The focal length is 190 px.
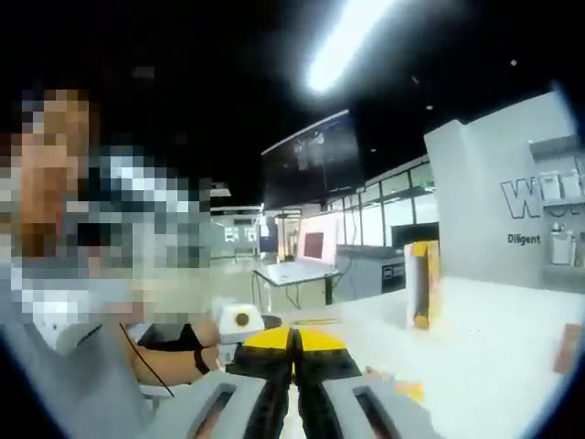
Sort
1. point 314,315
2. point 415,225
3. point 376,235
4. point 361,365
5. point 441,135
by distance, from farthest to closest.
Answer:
point 376,235
point 415,225
point 441,135
point 314,315
point 361,365

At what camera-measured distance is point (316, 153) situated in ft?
2.508

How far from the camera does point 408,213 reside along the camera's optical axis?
338.2 cm

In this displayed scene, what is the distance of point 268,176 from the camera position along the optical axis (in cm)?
100.4

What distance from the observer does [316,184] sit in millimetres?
784

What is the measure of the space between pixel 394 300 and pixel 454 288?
1.184ft

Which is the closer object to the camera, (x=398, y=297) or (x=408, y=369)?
(x=408, y=369)

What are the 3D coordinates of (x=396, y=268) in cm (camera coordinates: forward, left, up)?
(215.8, -126.4, -40.3)

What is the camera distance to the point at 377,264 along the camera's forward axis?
7.109 ft

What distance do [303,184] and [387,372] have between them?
76.4cm

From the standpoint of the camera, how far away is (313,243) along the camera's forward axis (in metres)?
0.898

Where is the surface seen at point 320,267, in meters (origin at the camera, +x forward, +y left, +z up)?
(0.803, -0.106, -0.132)

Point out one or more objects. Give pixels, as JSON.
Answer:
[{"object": "white wall", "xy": [494, 192]}]

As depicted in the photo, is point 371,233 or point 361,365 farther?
point 371,233

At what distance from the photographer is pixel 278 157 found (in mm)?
939

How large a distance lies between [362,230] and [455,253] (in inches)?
106.77

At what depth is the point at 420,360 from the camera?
277 mm

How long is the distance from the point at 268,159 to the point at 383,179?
3854 mm
